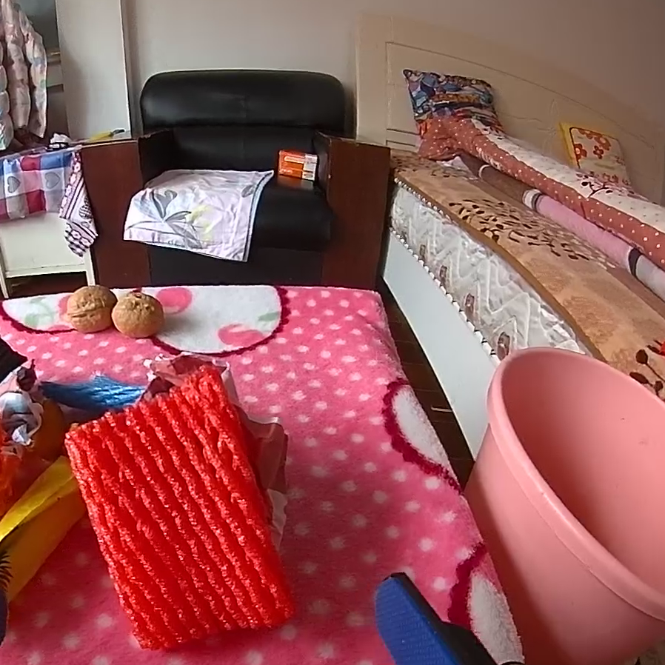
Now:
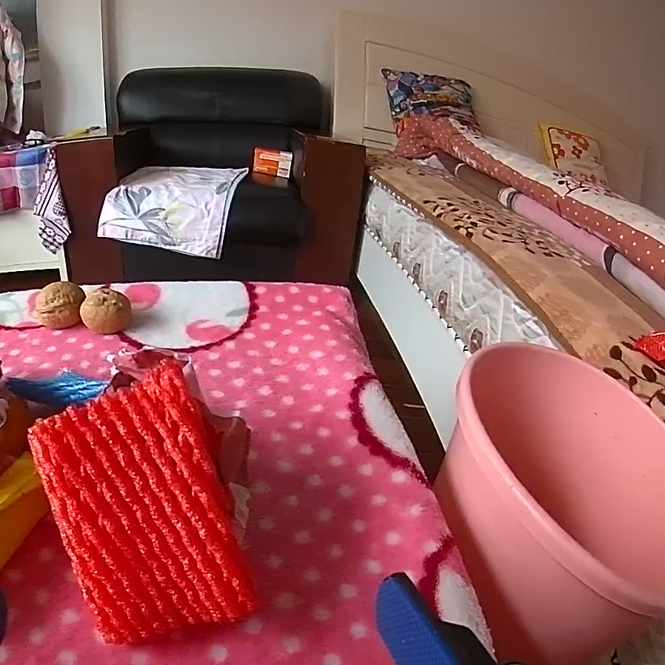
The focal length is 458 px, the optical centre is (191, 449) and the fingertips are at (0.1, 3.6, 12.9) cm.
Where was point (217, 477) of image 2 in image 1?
[256, 483]
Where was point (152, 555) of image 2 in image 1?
[191, 561]
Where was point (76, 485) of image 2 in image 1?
[115, 491]
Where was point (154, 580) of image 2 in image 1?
[192, 586]
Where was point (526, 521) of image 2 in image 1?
[556, 527]
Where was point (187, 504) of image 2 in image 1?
[226, 511]
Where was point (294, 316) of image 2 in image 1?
[326, 321]
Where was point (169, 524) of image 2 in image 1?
[208, 530]
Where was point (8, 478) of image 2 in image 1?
[43, 482]
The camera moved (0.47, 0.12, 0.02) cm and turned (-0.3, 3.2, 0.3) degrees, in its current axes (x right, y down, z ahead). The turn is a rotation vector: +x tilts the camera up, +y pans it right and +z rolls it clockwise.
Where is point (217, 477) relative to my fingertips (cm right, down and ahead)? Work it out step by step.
Match in image 1: (256, 483)
Lens distortion: small
Corrected for the turn = (256, 483) rotated by (0.3, -3.2, -0.3) degrees = (230, 480)
Disparity in x = 230 - 217 = 13 px
Pixels from centre = 230 - 191 = 39 px
Depth = (focal length · move right - pixels from centre · move ahead) / disparity = (458 · 0.47 - 39 · 0.02) / 13 = (215.26 - 0.78) / 13 = 214.48 / 13 = 16.5 cm
Right of the camera = (x - centre x) · depth / focal length = (217 - 191) · 16.5 / 458 = 0.9 cm
Down from the camera = (y - centre y) · depth / focal length = (477 - 449) · 16.5 / 458 = 1.0 cm
Offset = (right, down, depth) - fingertips = (0.9, 1.0, 16.5) - (0.1, 3.6, 12.9) = (0.8, -2.6, 3.6) cm
If I closed now, would that point be between the fingertips? no
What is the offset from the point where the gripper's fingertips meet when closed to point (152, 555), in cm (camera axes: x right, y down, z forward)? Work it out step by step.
Match in image 1: (191, 561)
Lens distortion: small
Corrected for the turn = (191, 561) rotated by (0.3, -3.2, -0.3) degrees = (166, 559)
Disparity in x = 166 - 152 = 14 px
Pixels from centre = 166 - 191 = -25 px
Depth = (focal length · move right - pixels from centre · move ahead) / disparity = (458 · 0.47 - (-25) · 0.02) / 14 = (215.26 - (-0.5)) / 14 = 215.76 / 14 = 15.4 cm
Right of the camera = (x - centre x) · depth / focal length = (152 - 191) · 15.4 / 458 = -1.3 cm
Down from the camera = (y - centre y) · depth / focal length = (555 - 449) · 15.4 / 458 = 3.6 cm
Offset = (right, down, depth) - fingertips = (-1.3, 3.6, 15.4) - (0.1, 3.6, 12.9) = (-1.4, 0.0, 2.5) cm
If I closed now, would that point be between the fingertips? no
